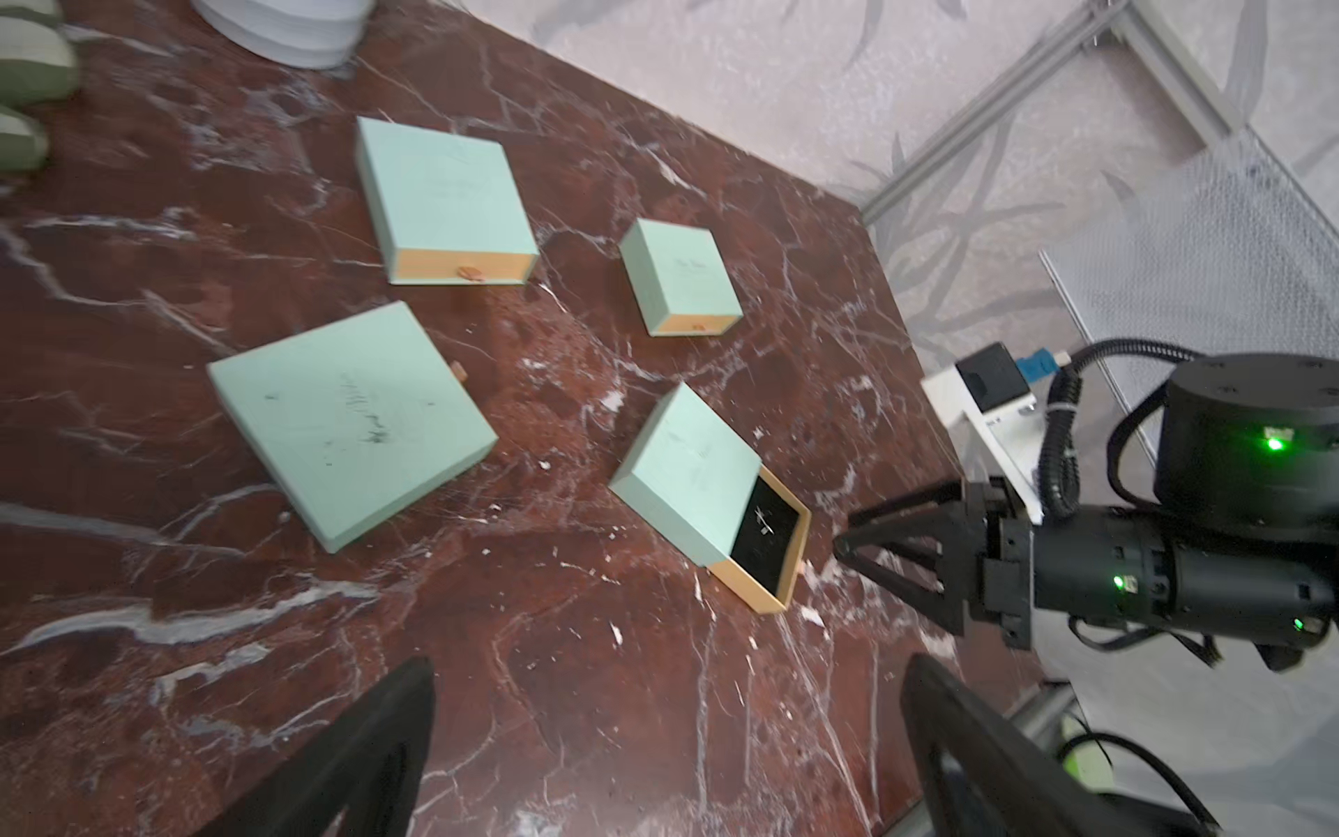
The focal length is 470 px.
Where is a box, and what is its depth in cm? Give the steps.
Location: (356, 413)
Edges: (301, 333), (414, 500)
Span in the image = sqrt((414 - 301)**2 + (500 - 333)**2) = 202 px
Actual span ~ 9.5 cm
Distance = focal length * actual span / span in the image = 470 * 9.5 / 202 = 22.1 cm
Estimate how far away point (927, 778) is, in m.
0.086
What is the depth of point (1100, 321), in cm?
59.1
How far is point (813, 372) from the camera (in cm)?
54.9
